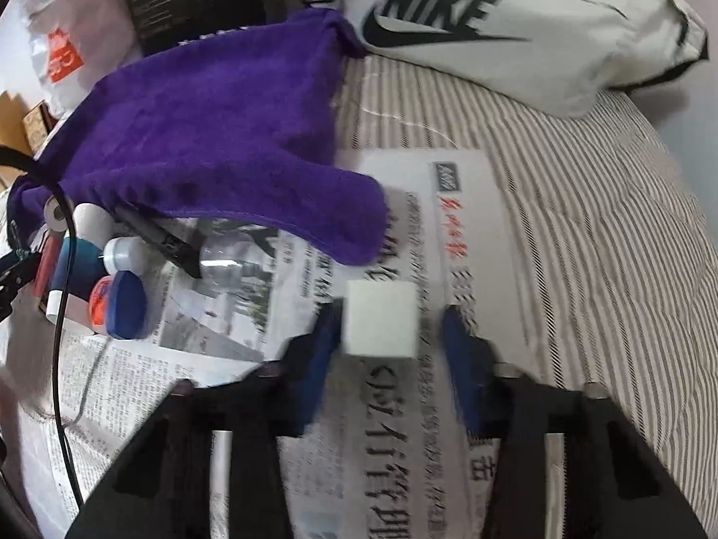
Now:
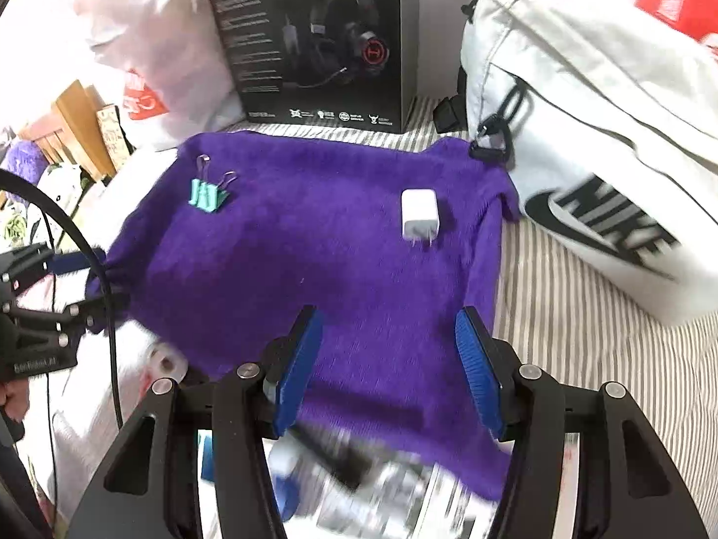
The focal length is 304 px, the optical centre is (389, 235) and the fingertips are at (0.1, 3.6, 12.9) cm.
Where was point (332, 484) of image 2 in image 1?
[177, 280]
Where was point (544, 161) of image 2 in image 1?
out of view
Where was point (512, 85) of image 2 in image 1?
out of view
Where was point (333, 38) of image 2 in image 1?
out of view
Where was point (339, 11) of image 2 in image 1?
out of view
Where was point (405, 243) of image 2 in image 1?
[257, 82]
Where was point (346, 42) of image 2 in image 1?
out of view
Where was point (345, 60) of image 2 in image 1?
out of view
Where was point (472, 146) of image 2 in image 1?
out of view
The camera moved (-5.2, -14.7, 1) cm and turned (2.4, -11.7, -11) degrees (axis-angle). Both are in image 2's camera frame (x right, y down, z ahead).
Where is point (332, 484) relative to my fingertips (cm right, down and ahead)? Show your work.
Match in image 1: (177, 280)
Lens distortion: too large to triangulate
Estimated depth ≈ 14.1 cm
Right of the camera ≈ -3.6 cm
Down from the camera ≈ 15.7 cm
From the fingertips = (right, down, depth) - fingertips = (-3.6, 15.7, 14.1) - (0.1, 3.6, 12.9) = (-3.7, 12.1, 1.2) cm
Would the fingertips close on that exact spot? no
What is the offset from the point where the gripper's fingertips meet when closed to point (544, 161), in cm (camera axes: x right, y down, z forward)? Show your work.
Match in image 1: out of view, so can't triangulate
Estimated depth ≈ 18.7 cm
Right of the camera ≈ 10.8 cm
Down from the camera ≈ -5.2 cm
From the fingertips = (right, down, depth) - fingertips = (10.8, -5.2, 18.7) - (0.1, 3.6, 12.9) = (10.7, -8.8, 5.8) cm
Would the fingertips close on that exact spot? no
